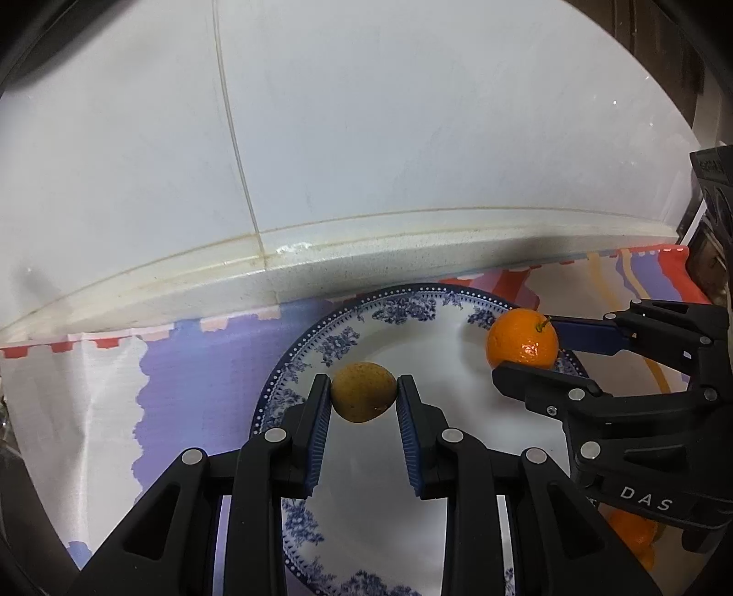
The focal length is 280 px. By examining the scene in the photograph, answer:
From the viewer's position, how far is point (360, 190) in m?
0.159

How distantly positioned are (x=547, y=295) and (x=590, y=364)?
72 millimetres

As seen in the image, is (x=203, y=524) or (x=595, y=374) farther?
(x=595, y=374)

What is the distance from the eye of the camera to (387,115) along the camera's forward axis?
12.4 cm

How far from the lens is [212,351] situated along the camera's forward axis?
0.571 ft

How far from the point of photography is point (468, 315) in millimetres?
188

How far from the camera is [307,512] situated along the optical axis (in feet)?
0.367

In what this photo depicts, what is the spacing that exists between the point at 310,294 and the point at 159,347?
0.128 metres

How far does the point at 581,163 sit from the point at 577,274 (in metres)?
0.111

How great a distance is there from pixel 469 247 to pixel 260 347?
0.164 m

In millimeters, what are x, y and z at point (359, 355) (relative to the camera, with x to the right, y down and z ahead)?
(-2, 28, 173)

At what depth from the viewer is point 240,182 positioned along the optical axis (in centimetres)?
13.6

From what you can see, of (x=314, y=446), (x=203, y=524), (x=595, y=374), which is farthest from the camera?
(x=595, y=374)

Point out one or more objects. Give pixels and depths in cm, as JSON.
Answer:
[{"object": "white tiled wall", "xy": [366, 137], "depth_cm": 13.3}, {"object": "colourful patterned mat", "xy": [192, 366], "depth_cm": 16.7}, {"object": "small brownish-yellow fruit", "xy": [363, 396], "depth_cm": 10.3}]

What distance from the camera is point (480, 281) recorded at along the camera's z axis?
207mm

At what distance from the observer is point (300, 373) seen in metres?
0.160

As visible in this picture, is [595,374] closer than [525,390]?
No

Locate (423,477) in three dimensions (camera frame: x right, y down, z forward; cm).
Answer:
(1.6, 4.5, 6.5)
